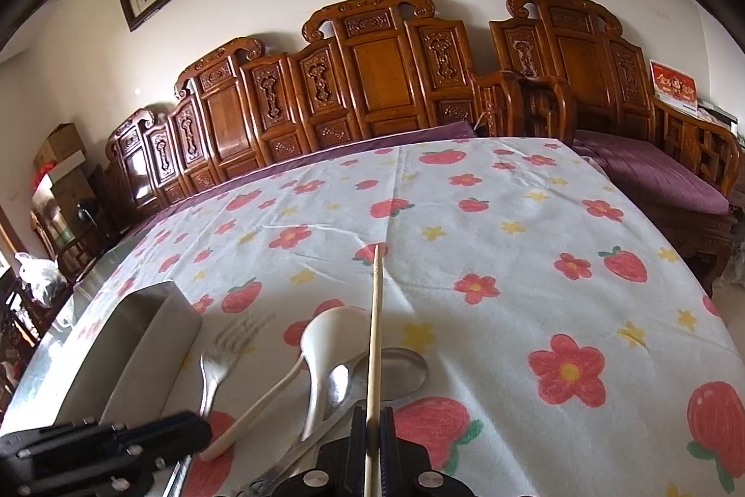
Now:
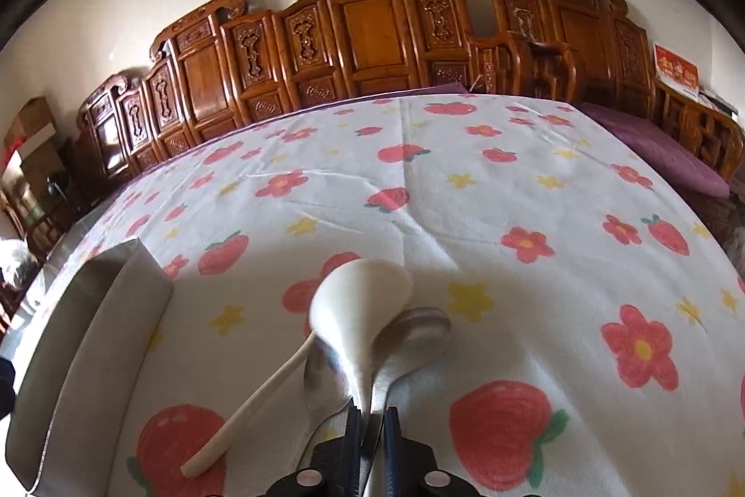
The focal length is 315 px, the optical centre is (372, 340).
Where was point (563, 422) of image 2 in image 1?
[478, 429]
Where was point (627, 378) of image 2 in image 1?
[546, 396]
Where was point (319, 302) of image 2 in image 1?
[306, 337]
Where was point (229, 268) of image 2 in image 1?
[246, 309]
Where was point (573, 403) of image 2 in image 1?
[488, 415]
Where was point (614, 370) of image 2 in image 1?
[534, 389]
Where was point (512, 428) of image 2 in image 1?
[435, 431]
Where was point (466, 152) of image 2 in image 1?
[444, 203]
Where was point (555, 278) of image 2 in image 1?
[494, 315]
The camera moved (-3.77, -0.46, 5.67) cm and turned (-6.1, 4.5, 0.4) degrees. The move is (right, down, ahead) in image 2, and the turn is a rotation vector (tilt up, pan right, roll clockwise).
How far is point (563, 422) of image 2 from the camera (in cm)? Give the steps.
In image 1: (478, 429)
Lens distortion: too large to triangulate
Depth by eye ≈ 11.7 cm
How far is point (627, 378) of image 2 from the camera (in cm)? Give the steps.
In image 1: (546, 396)
Lens distortion: too large to triangulate
Depth by eye ≈ 11.9 cm
